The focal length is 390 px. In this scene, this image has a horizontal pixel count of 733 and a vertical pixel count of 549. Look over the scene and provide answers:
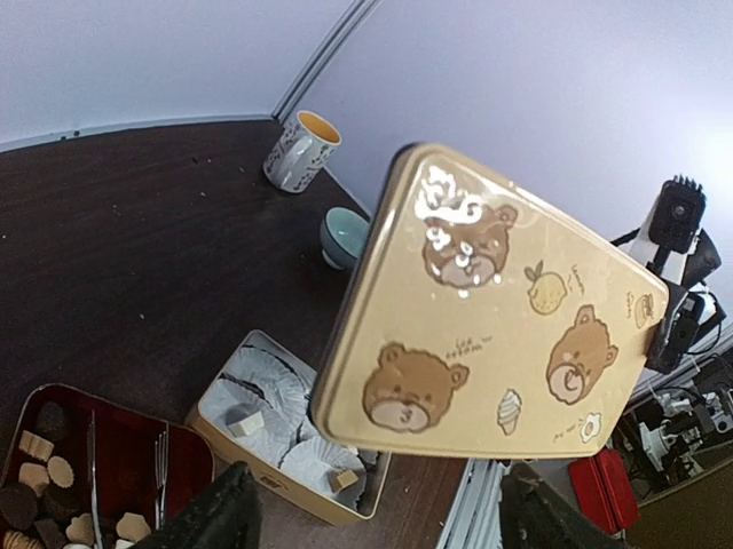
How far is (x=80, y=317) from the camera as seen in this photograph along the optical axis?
0.950 ft

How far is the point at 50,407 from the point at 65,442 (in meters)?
0.03

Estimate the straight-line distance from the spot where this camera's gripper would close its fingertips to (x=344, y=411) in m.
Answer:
0.04

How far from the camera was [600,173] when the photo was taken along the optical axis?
2.033 feet

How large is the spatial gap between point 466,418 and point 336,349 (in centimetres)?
6.4

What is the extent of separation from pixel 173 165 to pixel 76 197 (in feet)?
0.55

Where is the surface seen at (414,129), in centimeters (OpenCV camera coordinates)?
(7.6, -31.7, 73.8)

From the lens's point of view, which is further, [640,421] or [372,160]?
[640,421]

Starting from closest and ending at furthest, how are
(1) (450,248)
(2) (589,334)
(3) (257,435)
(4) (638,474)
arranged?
1. (1) (450,248)
2. (2) (589,334)
3. (3) (257,435)
4. (4) (638,474)

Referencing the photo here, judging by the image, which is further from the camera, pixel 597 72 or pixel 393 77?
pixel 393 77

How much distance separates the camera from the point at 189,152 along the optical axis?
0.53 meters

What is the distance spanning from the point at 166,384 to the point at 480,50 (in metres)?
0.73

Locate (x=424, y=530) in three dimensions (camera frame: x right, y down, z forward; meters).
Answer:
(0.057, 0.290, 0.394)

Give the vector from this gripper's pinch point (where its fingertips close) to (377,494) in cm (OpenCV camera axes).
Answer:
(0.0, 14.8, 24.2)

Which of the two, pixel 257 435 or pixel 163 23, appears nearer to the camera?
pixel 257 435

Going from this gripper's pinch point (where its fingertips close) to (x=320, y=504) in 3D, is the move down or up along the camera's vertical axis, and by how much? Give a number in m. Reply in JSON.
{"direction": "down", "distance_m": 0.146}

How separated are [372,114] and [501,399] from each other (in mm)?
732

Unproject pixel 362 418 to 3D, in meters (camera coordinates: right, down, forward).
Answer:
(-0.005, 0.048, 0.135)

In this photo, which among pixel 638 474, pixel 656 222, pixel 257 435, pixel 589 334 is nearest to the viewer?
pixel 589 334

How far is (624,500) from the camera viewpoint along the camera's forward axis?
611mm

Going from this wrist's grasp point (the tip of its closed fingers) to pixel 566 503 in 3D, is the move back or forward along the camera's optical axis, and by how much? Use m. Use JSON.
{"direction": "back", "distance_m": 0.025}

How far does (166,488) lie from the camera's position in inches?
9.71

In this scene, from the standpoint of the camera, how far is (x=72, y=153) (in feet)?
1.22

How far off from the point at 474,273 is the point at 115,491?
306mm

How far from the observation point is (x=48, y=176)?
332mm

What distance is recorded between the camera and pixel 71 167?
36.2 cm

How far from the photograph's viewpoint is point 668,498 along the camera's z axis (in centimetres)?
189.7
